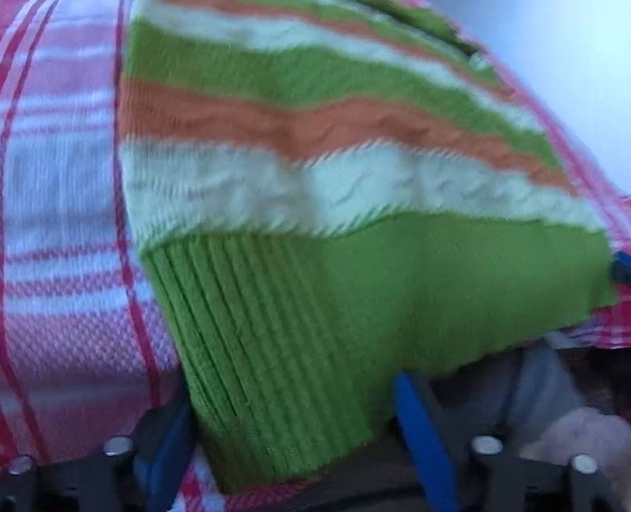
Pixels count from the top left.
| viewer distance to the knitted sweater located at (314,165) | 14.2 centimetres |
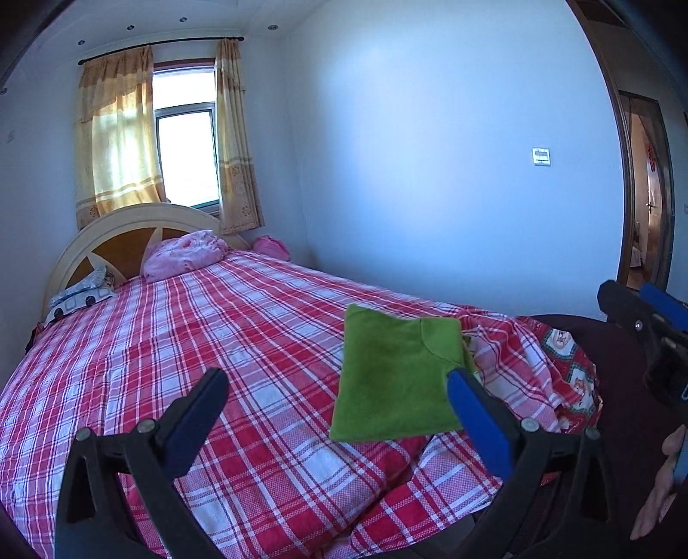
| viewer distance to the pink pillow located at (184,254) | 142.6 centimetres |
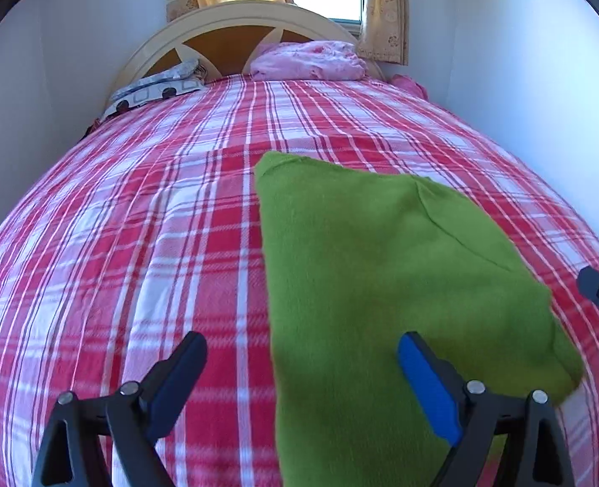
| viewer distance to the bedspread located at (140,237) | 24.6 centimetres |
